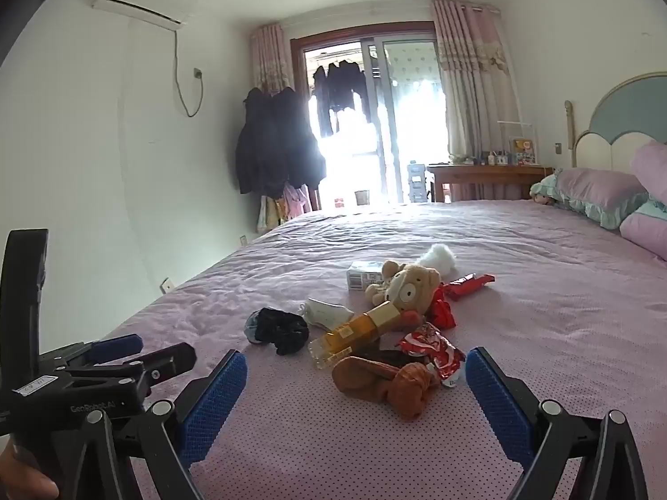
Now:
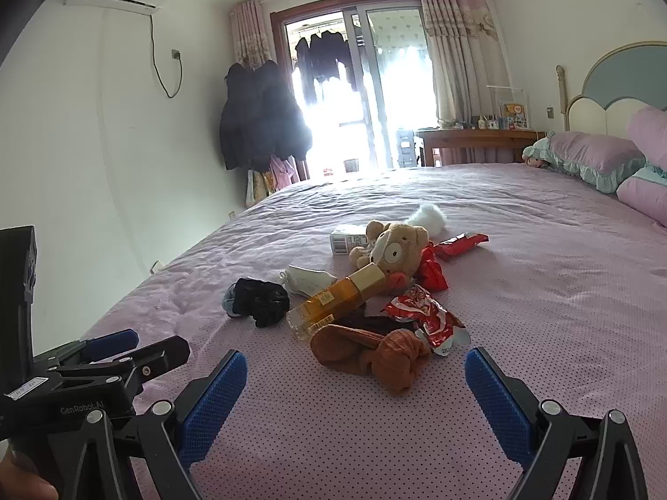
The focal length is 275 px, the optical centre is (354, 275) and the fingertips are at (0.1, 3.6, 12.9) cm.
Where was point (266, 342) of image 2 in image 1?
[287, 369]
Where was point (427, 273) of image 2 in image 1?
[438, 311]
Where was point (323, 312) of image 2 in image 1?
[342, 344]
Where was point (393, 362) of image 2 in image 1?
[407, 391]
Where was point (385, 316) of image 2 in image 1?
[398, 350]
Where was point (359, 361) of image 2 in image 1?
[376, 389]
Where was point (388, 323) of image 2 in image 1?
[401, 357]
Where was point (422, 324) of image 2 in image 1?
[433, 359]
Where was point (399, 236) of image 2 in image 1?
[413, 277]
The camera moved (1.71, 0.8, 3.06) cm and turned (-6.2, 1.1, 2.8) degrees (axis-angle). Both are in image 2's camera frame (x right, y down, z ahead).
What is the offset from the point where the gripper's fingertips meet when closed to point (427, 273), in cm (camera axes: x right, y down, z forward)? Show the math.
In image 1: (438, 311)
Lens distortion: small
Corrected for the turn = (438, 311) rotated by (6.2, -1.1, -2.8) degrees = (433, 277)
Disparity in x = 433 - 427 = 6 px, too small to triangulate
Depth by eye ≈ 33.9 cm
Right of the camera ≈ 9.3 cm
Down from the camera ≈ -0.3 cm
From the fingertips = (right, down, depth) - fingertips = (9.3, -0.3, 33.9) - (0.1, 3.6, 12.9) = (9.2, -3.9, 21.0) cm
Between the fingers? no
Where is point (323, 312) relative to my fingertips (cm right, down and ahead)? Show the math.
In image 1: (342, 344)
Lens distortion: small
Corrected for the turn = (342, 344) rotated by (6.2, -1.1, -2.8) degrees = (340, 314)
Disparity in x = 340 - 323 = 17 px
Pixels from centre = 340 - 354 = -14 px
Depth = (focal length × move right - pixels from centre × move ahead) / disparity = (275 × 1.71 - (-14) × 3.06) / 17 = (470.25 - (-42.84)) / 17 = 513.09 / 17 = 30.2 cm
Right of the camera = (x - centre x) × depth / focal length = (323 - 354) × 30.2 / 275 = -3.4 cm
Down from the camera = (y - centre y) × depth / focal length = (312 - 275) × 30.2 / 275 = 4.1 cm
From the fingertips = (right, down, depth) - fingertips = (-3.4, 4.1, 30.2) - (0.1, 3.6, 12.9) = (-3.5, 0.5, 17.3) cm
Between the fingers? no
